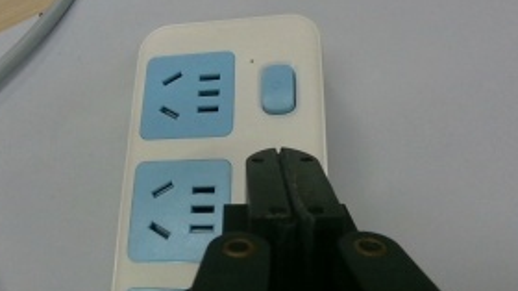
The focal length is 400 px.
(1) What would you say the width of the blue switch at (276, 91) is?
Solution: 1.2 cm
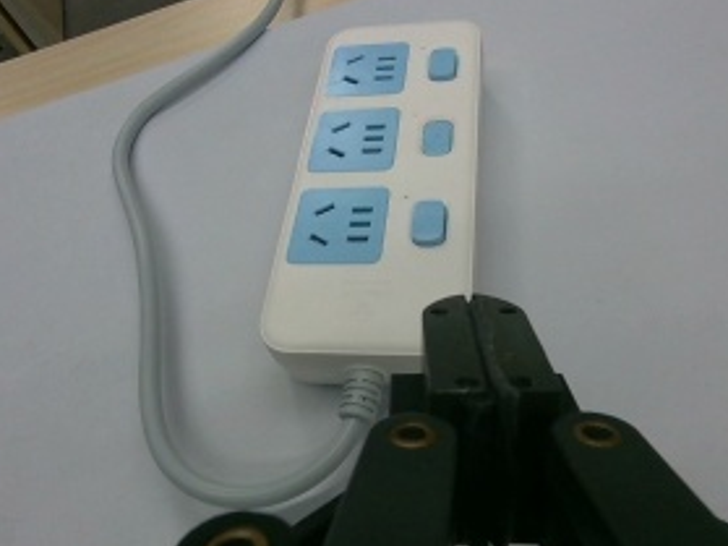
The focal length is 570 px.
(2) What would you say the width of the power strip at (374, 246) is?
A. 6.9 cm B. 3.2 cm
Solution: A
